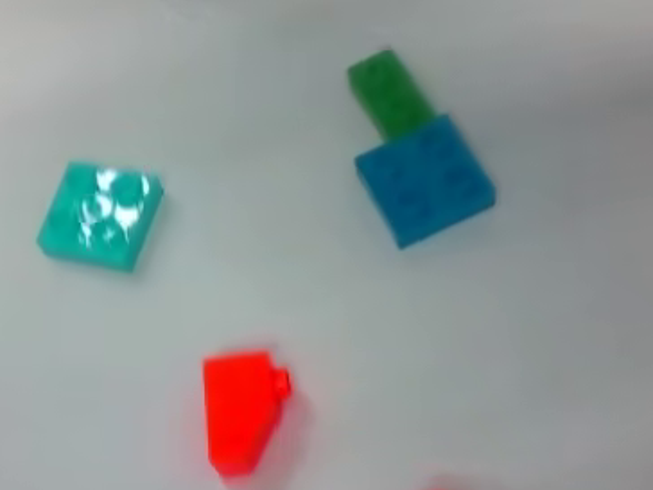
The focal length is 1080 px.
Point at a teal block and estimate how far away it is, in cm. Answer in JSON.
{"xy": [104, 207], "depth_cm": 33.8}
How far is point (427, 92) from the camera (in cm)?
34.3
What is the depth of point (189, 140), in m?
0.354
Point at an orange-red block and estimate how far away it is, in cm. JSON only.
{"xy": [244, 386], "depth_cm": 29.8}
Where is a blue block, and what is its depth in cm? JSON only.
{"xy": [424, 176], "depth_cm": 31.8}
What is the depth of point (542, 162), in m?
0.323
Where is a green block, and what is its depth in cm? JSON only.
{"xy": [384, 87], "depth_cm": 33.7}
